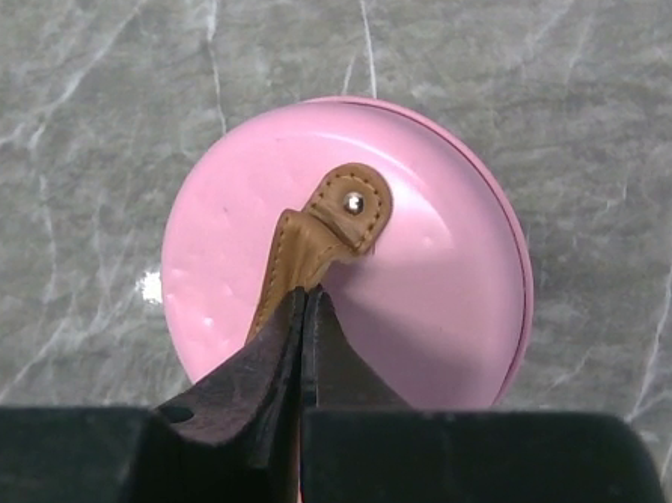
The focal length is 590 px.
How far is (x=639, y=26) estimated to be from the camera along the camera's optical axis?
0.332 meters

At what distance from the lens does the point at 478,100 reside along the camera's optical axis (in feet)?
1.129

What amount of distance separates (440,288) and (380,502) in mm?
112

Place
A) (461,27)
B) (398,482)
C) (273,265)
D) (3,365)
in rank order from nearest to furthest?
(398,482)
(273,265)
(461,27)
(3,365)

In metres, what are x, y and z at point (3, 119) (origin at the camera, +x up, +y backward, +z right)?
(0.092, -0.403, -0.231)

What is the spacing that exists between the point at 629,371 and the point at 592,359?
0.061ft

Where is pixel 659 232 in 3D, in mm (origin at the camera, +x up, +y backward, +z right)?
(10, -318, 173)

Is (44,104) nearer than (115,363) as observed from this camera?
No

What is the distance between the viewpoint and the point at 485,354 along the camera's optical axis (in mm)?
141

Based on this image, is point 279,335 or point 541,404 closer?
point 279,335

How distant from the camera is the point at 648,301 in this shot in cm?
31.5

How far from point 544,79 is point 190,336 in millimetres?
261

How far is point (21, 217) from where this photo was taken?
391 millimetres

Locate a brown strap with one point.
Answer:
(324, 229)

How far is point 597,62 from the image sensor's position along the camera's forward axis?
334 mm

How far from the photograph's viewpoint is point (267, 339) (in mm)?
110

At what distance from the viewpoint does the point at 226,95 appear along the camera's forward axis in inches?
14.72
